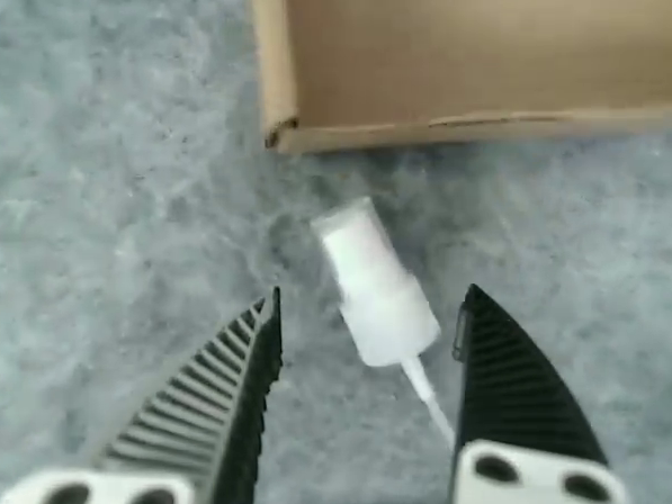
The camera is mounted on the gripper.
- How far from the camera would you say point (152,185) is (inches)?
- About 5.5 inches.
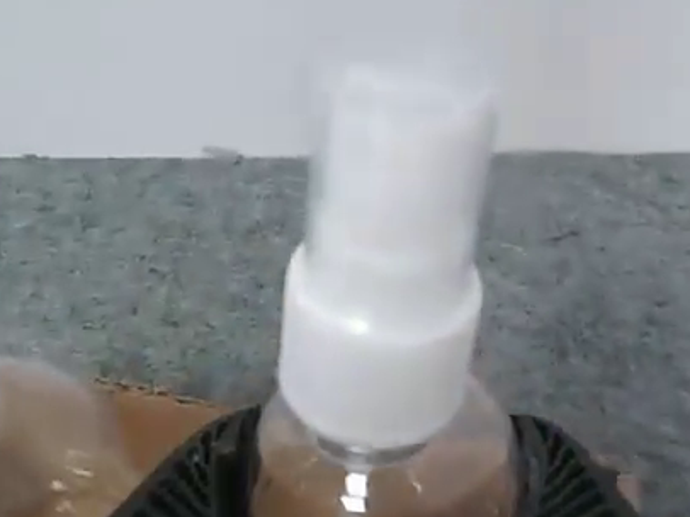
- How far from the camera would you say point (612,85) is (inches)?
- About 14.2 inches.
